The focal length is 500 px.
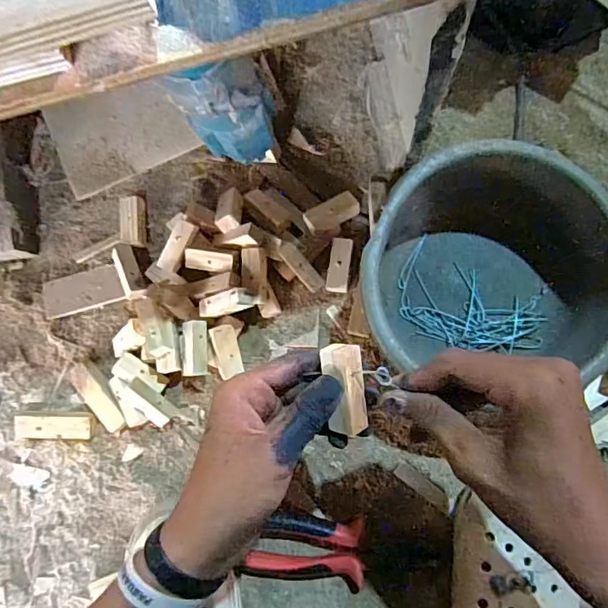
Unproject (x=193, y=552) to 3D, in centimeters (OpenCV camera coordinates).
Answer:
(-5.9, 13.4, 27.0)

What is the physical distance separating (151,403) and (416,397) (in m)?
0.29

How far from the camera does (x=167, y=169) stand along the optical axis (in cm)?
54.0

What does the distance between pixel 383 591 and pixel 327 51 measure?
1.770 feet

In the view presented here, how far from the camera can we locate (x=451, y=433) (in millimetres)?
273

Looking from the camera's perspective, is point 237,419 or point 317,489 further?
point 317,489

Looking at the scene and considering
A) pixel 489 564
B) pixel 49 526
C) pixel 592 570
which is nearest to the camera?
pixel 592 570

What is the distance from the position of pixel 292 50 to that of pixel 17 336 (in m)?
0.42

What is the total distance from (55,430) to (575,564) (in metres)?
0.46

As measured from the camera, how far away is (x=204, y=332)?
1.573 ft

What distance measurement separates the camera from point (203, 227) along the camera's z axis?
19.96 inches

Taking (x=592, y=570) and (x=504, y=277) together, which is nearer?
(x=592, y=570)

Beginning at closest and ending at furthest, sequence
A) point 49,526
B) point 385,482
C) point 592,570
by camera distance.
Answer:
point 592,570, point 385,482, point 49,526

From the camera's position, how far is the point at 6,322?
0.54 m

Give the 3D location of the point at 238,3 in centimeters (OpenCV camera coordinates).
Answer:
(-3.4, -15.7, 26.5)

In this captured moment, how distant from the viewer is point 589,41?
491mm

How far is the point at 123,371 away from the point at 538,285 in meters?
0.40

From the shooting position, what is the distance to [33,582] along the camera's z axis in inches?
19.68

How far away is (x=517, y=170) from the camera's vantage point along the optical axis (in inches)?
16.39

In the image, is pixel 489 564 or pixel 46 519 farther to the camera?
pixel 46 519

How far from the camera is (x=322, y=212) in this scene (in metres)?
0.48

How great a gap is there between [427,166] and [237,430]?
0.832 feet

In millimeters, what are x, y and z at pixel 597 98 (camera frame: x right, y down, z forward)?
(293, -204, 495)
